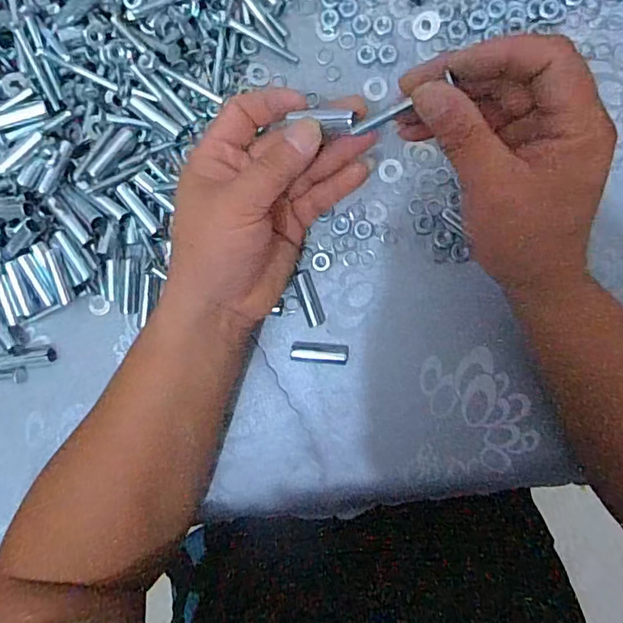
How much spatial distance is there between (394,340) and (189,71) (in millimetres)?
232

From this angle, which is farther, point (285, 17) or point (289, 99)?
point (285, 17)

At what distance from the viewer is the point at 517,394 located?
14.34 inches

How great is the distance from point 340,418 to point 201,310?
13.7 cm

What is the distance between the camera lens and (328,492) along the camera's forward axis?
38.2cm

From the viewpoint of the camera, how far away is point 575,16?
0.356 meters

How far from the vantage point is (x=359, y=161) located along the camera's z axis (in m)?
0.313

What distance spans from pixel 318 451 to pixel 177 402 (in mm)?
116

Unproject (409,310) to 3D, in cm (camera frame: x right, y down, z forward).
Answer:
(6.8, -0.1, 37.1)

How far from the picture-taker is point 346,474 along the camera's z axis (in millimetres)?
377

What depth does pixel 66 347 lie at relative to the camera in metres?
0.392

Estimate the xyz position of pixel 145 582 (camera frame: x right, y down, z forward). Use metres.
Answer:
(-0.110, 0.179, 0.352)

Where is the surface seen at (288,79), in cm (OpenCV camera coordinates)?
(-1.6, -16.2, 37.3)

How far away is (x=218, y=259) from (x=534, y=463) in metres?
0.256

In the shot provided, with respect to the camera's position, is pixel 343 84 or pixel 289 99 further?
pixel 343 84

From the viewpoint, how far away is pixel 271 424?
14.95 inches

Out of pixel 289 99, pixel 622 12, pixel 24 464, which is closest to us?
pixel 289 99

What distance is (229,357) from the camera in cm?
32.1

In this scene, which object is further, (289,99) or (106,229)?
(106,229)

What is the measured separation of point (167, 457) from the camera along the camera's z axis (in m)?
0.322

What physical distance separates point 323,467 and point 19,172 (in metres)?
0.289

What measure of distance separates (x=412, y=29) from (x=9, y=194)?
0.984 ft

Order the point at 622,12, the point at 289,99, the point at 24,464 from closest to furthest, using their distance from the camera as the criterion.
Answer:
the point at 289,99 < the point at 622,12 < the point at 24,464
